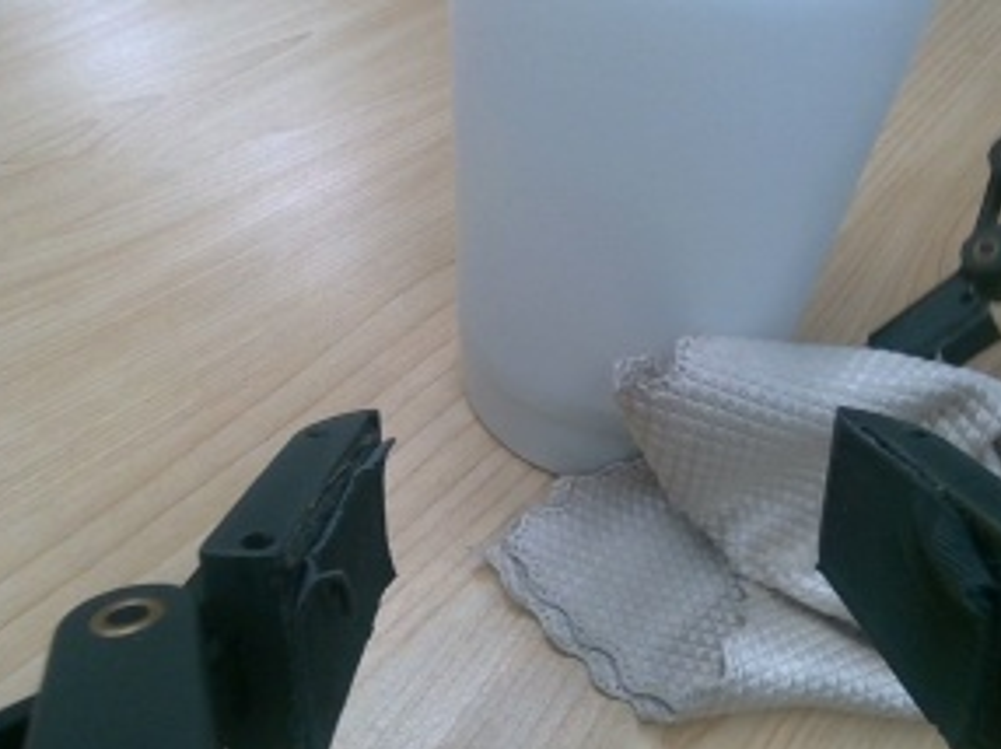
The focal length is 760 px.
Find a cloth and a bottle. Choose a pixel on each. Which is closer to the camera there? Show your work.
Cloth: at (656, 565), depth ≈ 17.8 cm
Bottle: at (666, 120), depth ≈ 11.7 cm
Depths: 11.7 < 17.8
Answer: bottle
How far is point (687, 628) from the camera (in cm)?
16.9
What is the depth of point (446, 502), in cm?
18.6
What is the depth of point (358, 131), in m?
0.282
